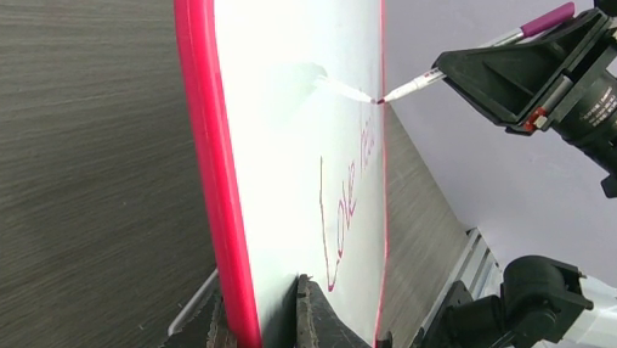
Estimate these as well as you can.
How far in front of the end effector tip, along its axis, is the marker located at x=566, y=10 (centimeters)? 29.6 cm
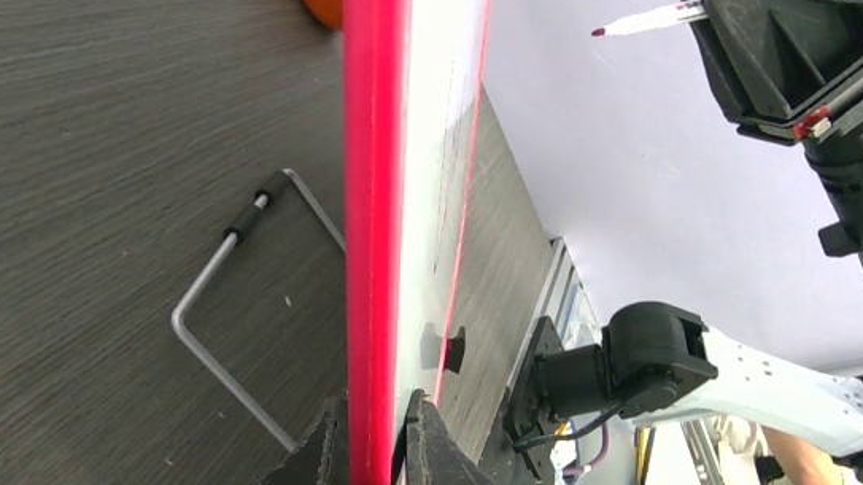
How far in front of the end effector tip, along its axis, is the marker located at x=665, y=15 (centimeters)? 24.6 cm
